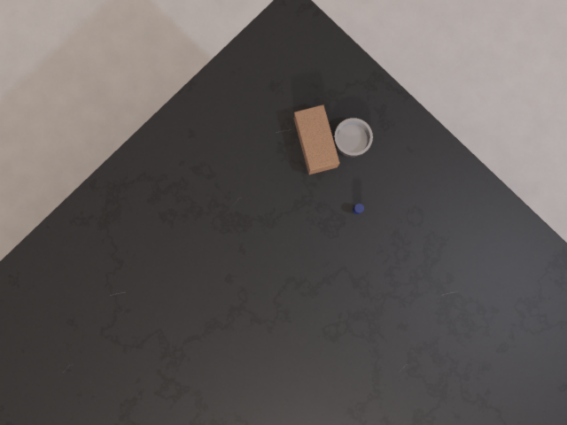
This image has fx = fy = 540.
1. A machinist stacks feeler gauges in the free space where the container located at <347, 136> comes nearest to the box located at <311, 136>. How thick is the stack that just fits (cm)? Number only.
0.5
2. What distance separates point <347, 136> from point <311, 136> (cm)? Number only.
7.2
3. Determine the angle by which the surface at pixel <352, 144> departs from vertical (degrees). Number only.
90
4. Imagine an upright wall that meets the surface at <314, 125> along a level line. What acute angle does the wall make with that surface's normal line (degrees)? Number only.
0
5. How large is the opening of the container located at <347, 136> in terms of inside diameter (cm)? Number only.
5.4
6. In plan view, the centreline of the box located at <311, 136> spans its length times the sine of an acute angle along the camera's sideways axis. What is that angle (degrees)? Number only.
16
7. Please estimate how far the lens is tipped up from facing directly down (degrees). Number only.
6
